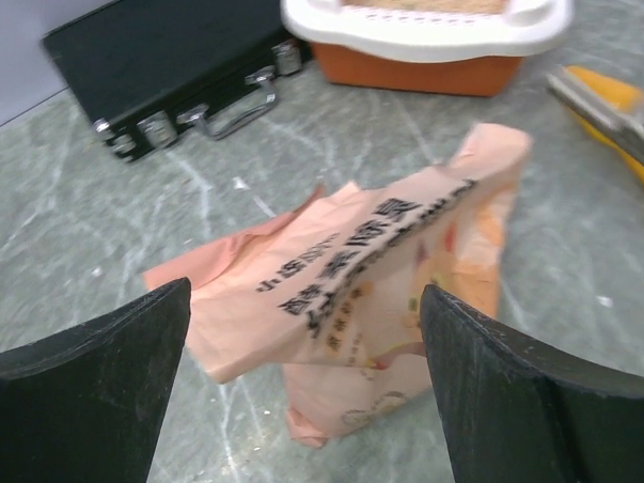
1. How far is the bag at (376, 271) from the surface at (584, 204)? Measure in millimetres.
Approx. 300 millimetres
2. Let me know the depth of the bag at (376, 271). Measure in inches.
Approx. 10.1 inches
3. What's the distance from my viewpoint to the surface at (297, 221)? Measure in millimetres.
Approx. 307 millimetres
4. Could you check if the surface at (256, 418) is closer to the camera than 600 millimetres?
Yes
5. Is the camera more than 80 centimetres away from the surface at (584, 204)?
No
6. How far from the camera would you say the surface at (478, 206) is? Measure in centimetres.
Approx. 31.0 centimetres
